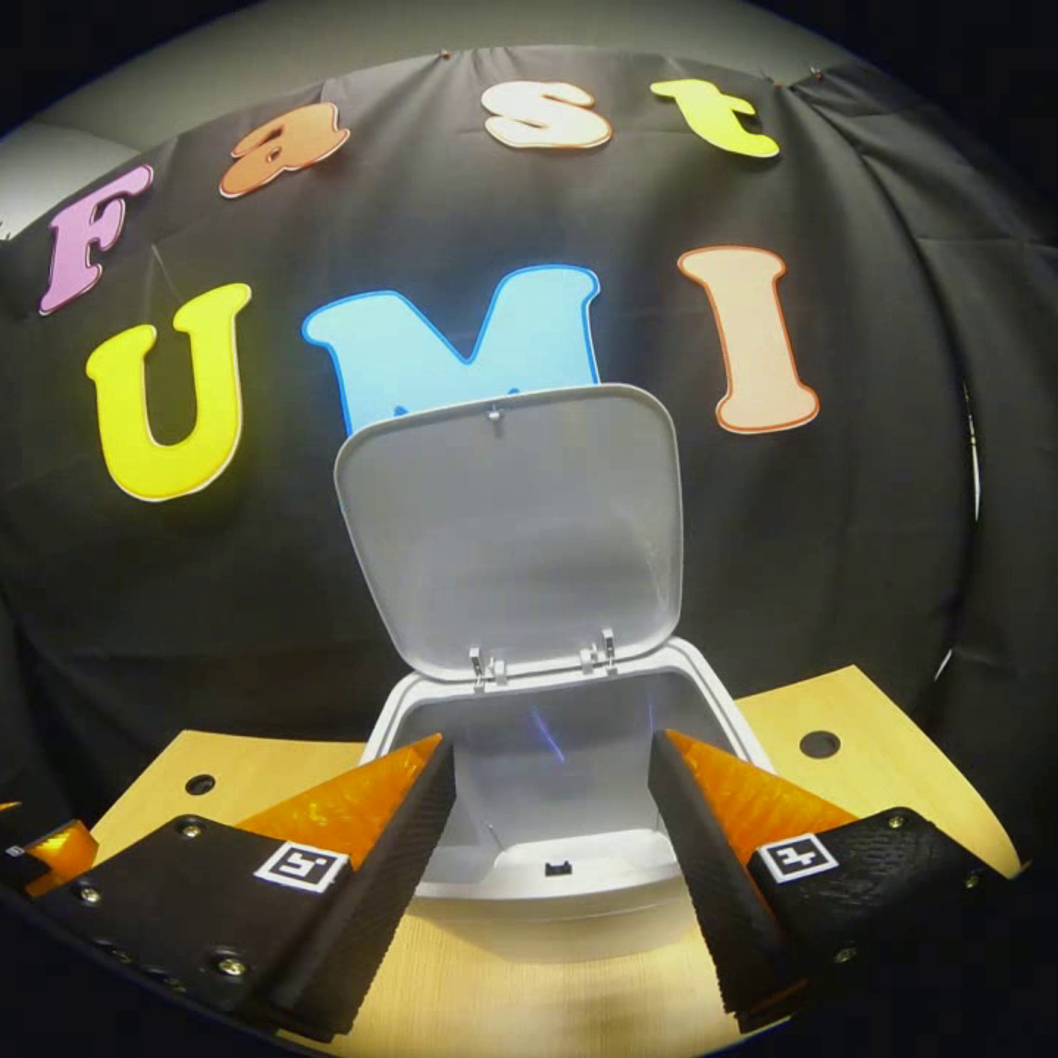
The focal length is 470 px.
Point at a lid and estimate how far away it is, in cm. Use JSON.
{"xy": [507, 490], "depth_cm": 26.3}
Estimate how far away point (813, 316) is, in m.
0.50
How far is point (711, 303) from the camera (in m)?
0.49
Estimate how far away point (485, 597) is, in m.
0.29
